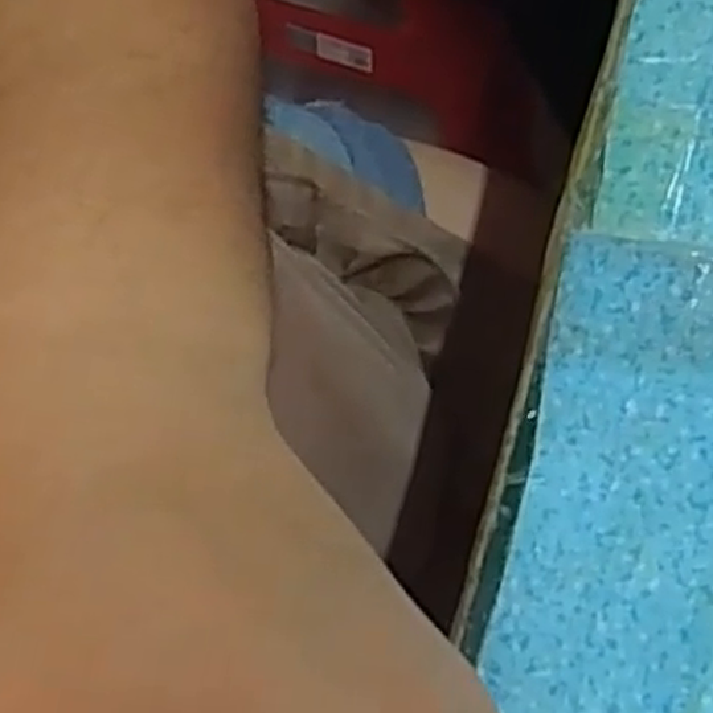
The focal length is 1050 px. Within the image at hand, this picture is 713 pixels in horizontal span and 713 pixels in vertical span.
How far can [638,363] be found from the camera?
0.213 metres

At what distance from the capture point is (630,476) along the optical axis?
0.206 metres

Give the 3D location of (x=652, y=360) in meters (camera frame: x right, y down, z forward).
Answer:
(0.062, 0.001, 0.212)

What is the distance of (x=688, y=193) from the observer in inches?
8.78

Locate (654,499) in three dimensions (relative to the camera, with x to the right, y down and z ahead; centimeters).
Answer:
(6.0, 2.8, 20.4)

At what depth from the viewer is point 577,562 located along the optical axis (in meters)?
0.203

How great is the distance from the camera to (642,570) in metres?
0.200

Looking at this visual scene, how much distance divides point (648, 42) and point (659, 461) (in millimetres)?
101

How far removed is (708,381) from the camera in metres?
0.209

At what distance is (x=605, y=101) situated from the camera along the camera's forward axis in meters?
0.233

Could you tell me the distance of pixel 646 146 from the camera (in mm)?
228

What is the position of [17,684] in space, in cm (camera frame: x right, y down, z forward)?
(-3.1, 3.1, 10.8)

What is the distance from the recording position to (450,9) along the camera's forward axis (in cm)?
80.2
